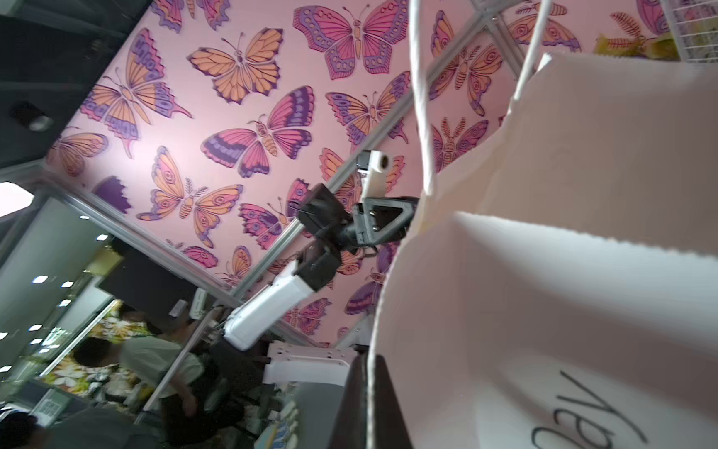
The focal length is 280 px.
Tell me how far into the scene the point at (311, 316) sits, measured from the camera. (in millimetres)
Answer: About 967 mm.
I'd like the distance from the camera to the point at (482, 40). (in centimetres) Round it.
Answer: About 71 cm.
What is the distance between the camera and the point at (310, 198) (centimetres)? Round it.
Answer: About 45 cm.
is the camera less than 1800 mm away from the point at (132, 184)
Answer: Yep.
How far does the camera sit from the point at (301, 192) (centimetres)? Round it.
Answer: About 80 cm.
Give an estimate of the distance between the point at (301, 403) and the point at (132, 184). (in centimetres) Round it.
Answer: About 79 cm.
